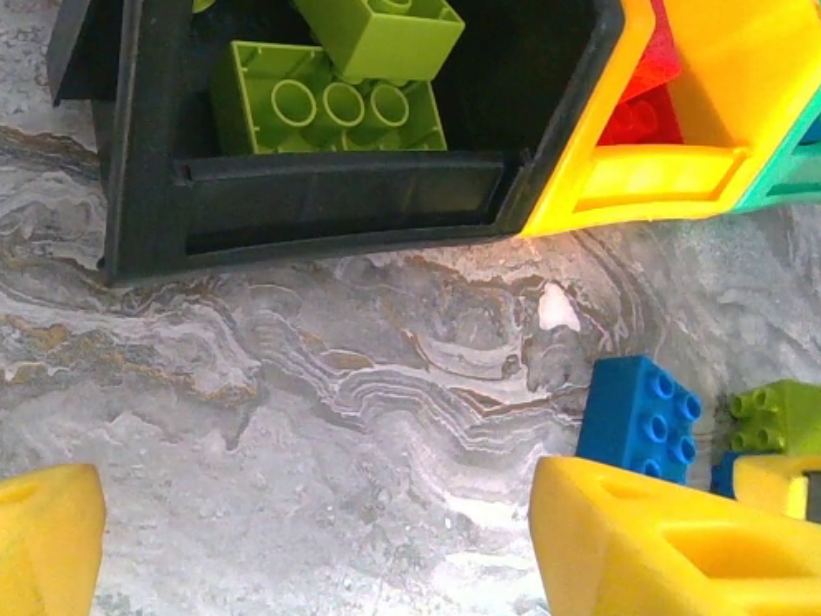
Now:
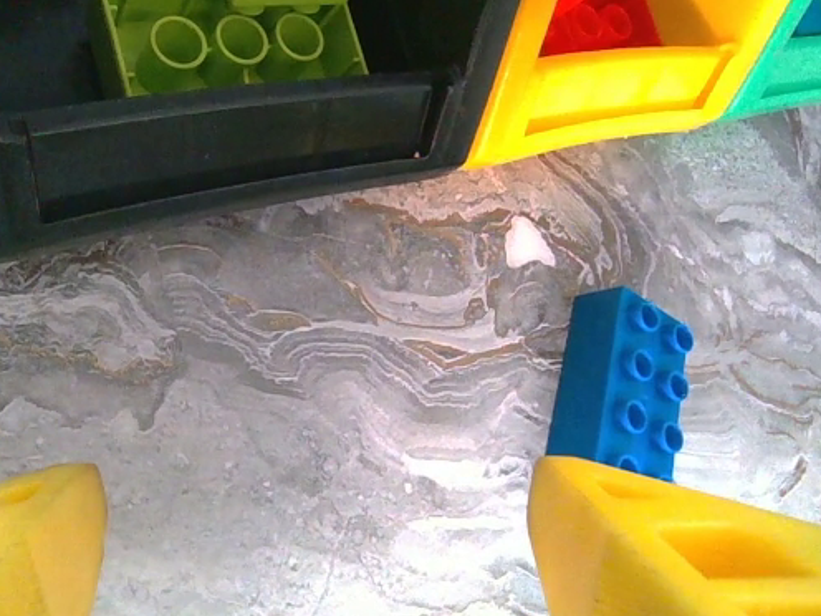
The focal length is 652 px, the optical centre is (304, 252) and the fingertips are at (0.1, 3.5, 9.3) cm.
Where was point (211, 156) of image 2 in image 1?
[323, 209]
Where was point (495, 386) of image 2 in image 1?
[525, 436]
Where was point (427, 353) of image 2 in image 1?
[469, 401]
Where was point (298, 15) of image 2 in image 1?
[390, 87]
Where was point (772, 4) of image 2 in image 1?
[783, 115]
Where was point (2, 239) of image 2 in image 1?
[154, 267]
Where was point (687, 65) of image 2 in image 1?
[707, 162]
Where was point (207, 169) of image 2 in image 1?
[316, 220]
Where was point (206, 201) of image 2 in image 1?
[312, 247]
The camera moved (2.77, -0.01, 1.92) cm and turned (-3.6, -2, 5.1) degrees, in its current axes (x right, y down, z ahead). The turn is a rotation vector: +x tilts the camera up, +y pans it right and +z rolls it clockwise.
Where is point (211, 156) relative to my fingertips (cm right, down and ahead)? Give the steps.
In image 1: (323, 209)
Lens distortion: small
Without the rotation = (323, 209) rotated by (3.6, 2, -5.1) degrees = (340, 165)
Disparity in x = 340 - 211 = 129 px
Pixels from centre = 340 - 304 = 36 px
Depth = (focal length · move right - pixels from centre · move ahead) / disparity = (652 · 2.77 - 36 · 1.92) / 129 = (1806.04 - 69.12) / 129 = 1736.92 / 129 = 13.5 cm
Right of the camera = (x - centre x) · depth / focal length = (211 - 304) · 13.5 / 652 = -1.9 cm
Down from the camera = (y - centre y) · depth / focal length = (156 - 252) · 13.5 / 652 = -2.0 cm
From the fingertips = (right, down, depth) - fingertips = (-1.9, -2.0, 13.5) - (0.1, 3.5, 9.3) = (-2.0, -5.5, 4.2) cm
Would closing now pinch that exact spot? no
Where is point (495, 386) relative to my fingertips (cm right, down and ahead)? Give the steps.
In image 1: (525, 436)
Lens distortion: small
Without the rotation = (525, 436) rotated by (3.6, 2, -5.1) degrees = (561, 373)
Disparity in x = 561 - 495 = 66 px
Pixels from centre = 561 - 304 = 257 px
Depth = (focal length · move right - pixels from centre · move ahead) / disparity = (652 · 2.77 - 257 · 1.92) / 66 = (1806.04 - 493.44) / 66 = 1312.6 / 66 = 19.9 cm
Right of the camera = (x - centre x) · depth / focal length = (495 - 304) · 19.9 / 652 = 5.8 cm
Down from the camera = (y - centre y) · depth / focal length = (386 - 252) · 19.9 / 652 = 4.1 cm
From the fingertips = (right, down, depth) - fingertips = (5.8, 4.1, 19.9) - (0.1, 3.5, 9.3) = (5.7, 0.6, 10.6) cm
Would closing now pinch that exact spot? no
